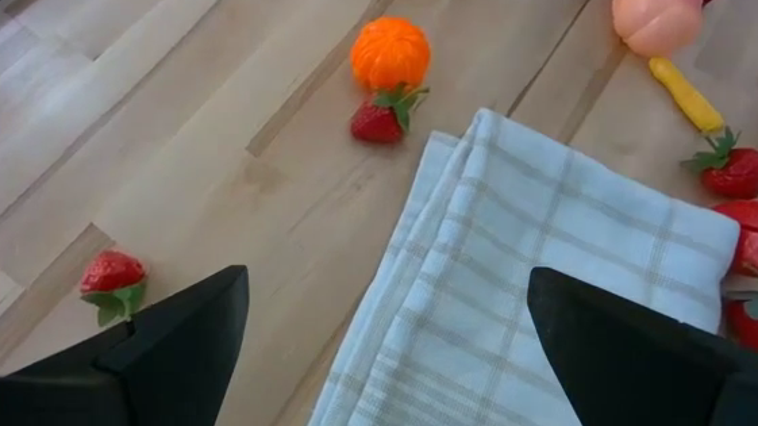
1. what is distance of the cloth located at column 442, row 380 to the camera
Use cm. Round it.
23cm
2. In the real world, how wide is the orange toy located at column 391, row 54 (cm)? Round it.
5cm
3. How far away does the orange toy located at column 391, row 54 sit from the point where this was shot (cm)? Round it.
28cm
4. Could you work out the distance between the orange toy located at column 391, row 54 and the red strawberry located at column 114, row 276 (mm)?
210mm
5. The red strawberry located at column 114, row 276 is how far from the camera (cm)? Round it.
24cm
